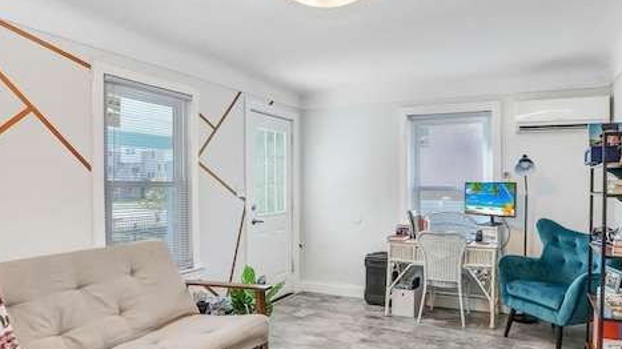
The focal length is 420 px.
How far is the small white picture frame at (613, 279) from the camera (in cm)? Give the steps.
Edges: (613, 268), (611, 292)
True size ~ 15.1 cm
Size in pixels = sqrt((613 - 611)**2 + (292 - 268)**2) = 24 px
Depth = focal length * true size / size in pixels = 420 * 15.1 / 24 = 264.2 cm
